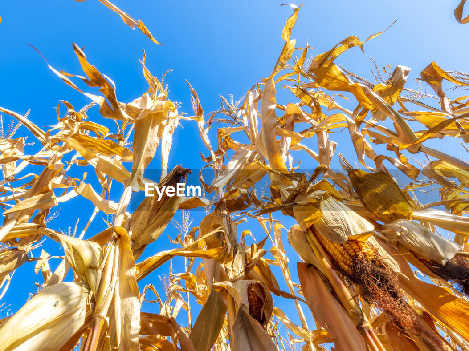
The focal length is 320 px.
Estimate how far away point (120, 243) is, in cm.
56.8
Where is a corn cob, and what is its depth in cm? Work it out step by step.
Position in the image: (348, 251)
Opposite edges: (316, 237), (376, 256)
Apparent size = √((376 − 316)² + (256 − 237)²) = 63 px
True size ≈ 10.9 cm
Depth = focal length × true size / apparent size = 320 × 10.9 / 63 = 55.4 cm
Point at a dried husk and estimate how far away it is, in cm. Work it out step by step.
Position in the image: (421, 240)
Opposite edges: (383, 225), (455, 255)
Apparent size = √((455 − 383)² + (255 − 225)²) = 78 px
True size ≈ 12.8 cm
Depth = focal length × true size / apparent size = 320 × 12.8 / 78 = 52.5 cm
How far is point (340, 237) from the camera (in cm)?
54.4
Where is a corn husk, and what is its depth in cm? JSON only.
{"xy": [27, 334], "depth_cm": 41.0}
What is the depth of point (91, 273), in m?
0.505
